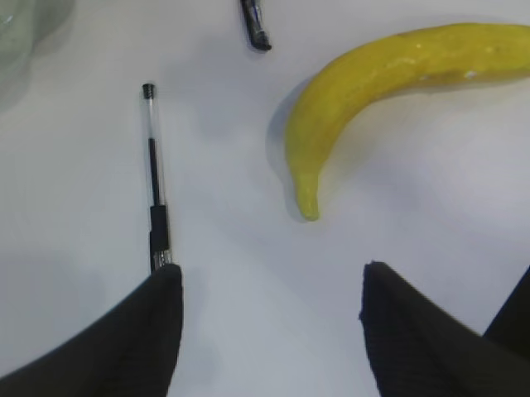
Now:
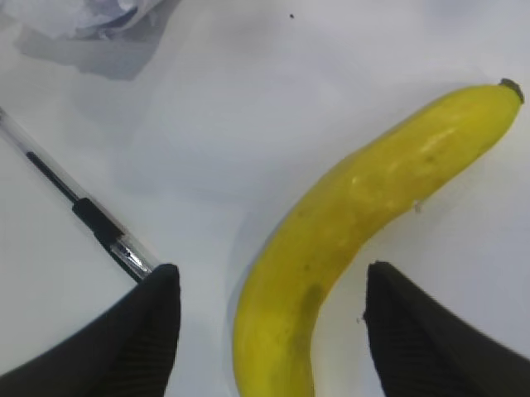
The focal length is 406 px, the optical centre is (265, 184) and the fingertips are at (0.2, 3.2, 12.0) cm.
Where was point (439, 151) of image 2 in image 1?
[506, 47]
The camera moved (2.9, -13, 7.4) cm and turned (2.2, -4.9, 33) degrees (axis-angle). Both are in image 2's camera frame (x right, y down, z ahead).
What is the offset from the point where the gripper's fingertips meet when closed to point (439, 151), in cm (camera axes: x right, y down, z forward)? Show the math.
In image 1: (506, 47)
Lens distortion: small
With the camera's turn undone = (506, 47) rotated by (-2.2, 4.9, -33) degrees = (433, -64)
Shift in y = -64 - 151 = -215 px
Pixels from centre = -64 - 184 = -248 px
Depth = (focal length * move down - pixels from centre * move ahead) / shift = (406 * (-13) - (-248) * 7.4) / (-215) = (-5278 - (-1835.2)) / (-215) = -3442.8 / (-215) = 16.0 cm
Right of the camera = (x - centre x) * depth / focal length = (439 - 265) * 16.0 / 406 = 6.9 cm
Down from the camera = (y - centre y) * depth / focal length = (151 - 184) * 16.0 / 406 = -1.3 cm
From the fingertips = (right, down, depth) - fingertips = (6.9, -1.3, 16.0) - (0.2, 3.2, 12.0) = (6.7, -4.5, 4.0) cm
Between the fingers? no
